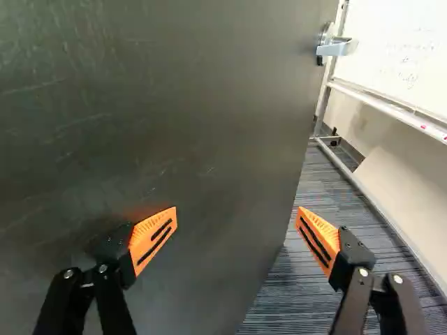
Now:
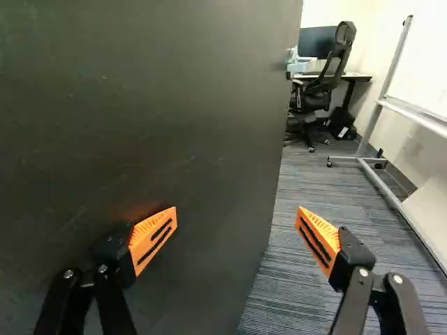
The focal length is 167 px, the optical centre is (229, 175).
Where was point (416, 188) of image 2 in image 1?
[364, 157]
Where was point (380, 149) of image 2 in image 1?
[334, 128]
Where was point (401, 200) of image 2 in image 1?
[352, 171]
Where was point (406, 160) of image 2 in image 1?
[355, 135]
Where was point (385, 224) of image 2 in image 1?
[341, 193]
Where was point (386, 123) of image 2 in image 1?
[337, 103]
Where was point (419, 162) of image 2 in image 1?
[365, 136]
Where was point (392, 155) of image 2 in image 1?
[344, 132]
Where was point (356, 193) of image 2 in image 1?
[316, 170]
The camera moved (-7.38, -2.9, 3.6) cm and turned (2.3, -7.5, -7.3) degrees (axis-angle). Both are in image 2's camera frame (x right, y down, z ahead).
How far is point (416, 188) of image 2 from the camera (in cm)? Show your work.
In image 1: (364, 157)
Lens distortion: too large to triangulate
Depth ≈ 132.0 cm
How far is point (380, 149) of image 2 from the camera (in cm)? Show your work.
In image 1: (334, 128)
Lens distortion: small
Corrected for the turn = (334, 128) rotated by (-2.3, 7.5, 7.3) degrees = (372, 147)
Shift in x = 372 − 380 = -8 px, too small to triangulate
Depth ≈ 177.3 cm
